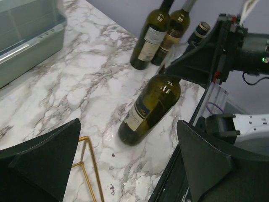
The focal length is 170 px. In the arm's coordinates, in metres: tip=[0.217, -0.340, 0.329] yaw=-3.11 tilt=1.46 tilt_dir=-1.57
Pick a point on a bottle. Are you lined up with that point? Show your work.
Bottle: pixel (149, 110)
Going straight down, the gripper lands at: (95, 178)
Error right in the image: about 0.078 m
Error up in the image: about 0.108 m
Image right, in the arm's axes = (cos(yaw), sin(yaw)) = (cos(-3.11), sin(-3.11)) = (-1.000, -0.032)
Image up, in the arm's axes = (-sin(yaw), cos(yaw)) = (0.032, -1.000)
Move = error right * image right + error up * image up = 0.078 * (-1.000, -0.032) + 0.108 * (0.032, -1.000) = (-0.075, -0.110) m
Goal = tip + move = (0.217, -0.340) + (-0.075, -0.110) = (0.142, -0.450) m
Length of the move = sqrt((-0.075)^2 + (-0.110)^2) = 0.133 m
Lined up (within 0.02 m)? 0.133 >= 0.02, so no
